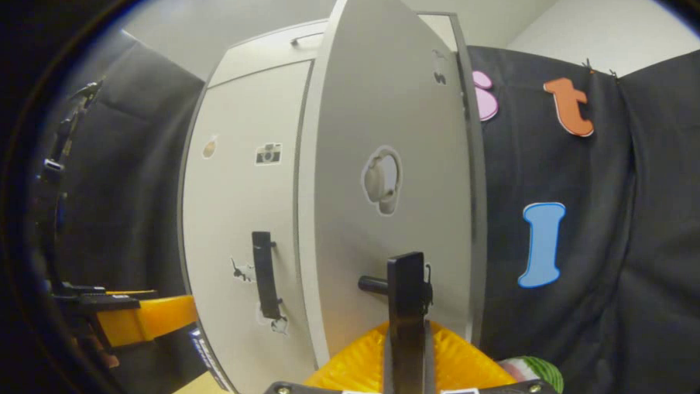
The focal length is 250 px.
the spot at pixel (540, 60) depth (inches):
16.8
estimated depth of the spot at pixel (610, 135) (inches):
13.3
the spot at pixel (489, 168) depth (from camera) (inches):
18.0
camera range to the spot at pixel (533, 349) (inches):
15.7
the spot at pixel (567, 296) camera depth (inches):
14.7
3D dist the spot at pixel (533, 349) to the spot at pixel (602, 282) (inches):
11.2
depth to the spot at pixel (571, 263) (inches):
14.8
